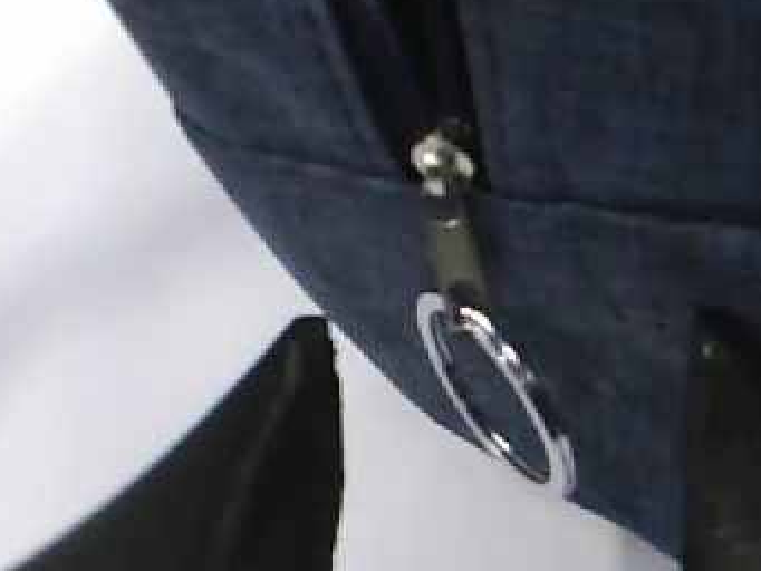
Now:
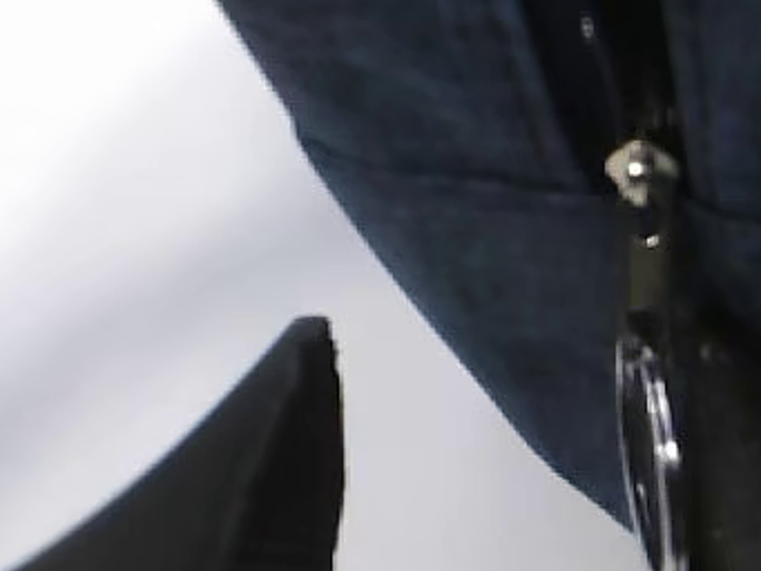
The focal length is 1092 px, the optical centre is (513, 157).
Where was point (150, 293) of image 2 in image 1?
[1, 329]
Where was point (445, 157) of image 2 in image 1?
[283, 141]
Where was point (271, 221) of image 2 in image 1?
[124, 253]
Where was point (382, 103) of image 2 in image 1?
[224, 93]
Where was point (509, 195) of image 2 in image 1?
[343, 173]
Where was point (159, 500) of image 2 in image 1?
on the gripper
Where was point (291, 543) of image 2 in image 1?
on the gripper
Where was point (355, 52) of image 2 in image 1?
[198, 46]
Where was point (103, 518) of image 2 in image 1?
on the gripper
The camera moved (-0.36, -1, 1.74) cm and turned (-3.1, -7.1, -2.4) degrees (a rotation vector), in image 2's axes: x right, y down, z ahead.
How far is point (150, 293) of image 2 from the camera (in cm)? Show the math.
Match in image 1: (1, 329)
Lens distortion: small
Corrected for the turn = (1, 329) rotated by (3.1, 7.1, 2.4) degrees = (155, 244)
Shift in y = 244 - 293 = -49 px
Pixels from centre = 244 - 157 = 87 px
Depth = (focal length * move down - pixels from centre * move ahead) / shift = (1092 * (-1) - 87 * 1.74) / (-49) = (-1092 - 151.38) / (-49) = -1243.38 / (-49) = 25.4 cm
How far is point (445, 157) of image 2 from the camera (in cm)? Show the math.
Match in image 1: (283, 141)
Lens distortion: small
Corrected for the turn = (283, 141) rotated by (3.1, 7.1, 2.4) degrees = (423, 76)
Shift in y = 76 - 157 = -81 px
Pixels from centre = 76 - 157 = -81 px
Depth = (focal length * move down - pixels from centre * move ahead) / shift = (1092 * (-1) - (-81) * 1.74) / (-81) = (-1092 - (-140.94)) / (-81) = -951.06 / (-81) = 11.7 cm
